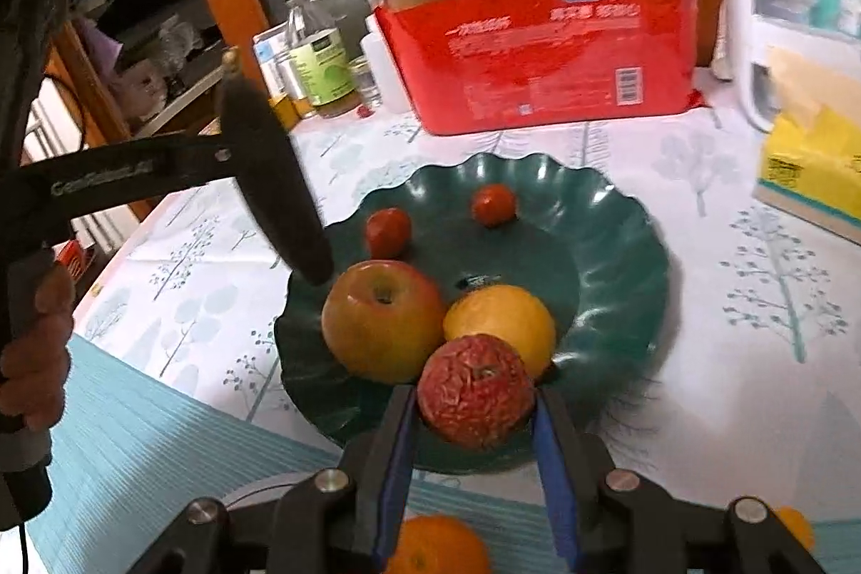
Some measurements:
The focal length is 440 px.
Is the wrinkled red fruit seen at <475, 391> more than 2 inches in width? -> No
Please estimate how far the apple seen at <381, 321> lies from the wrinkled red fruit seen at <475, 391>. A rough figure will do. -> Somewhere around 4 inches.
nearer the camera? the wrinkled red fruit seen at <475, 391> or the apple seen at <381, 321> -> The wrinkled red fruit is closer.
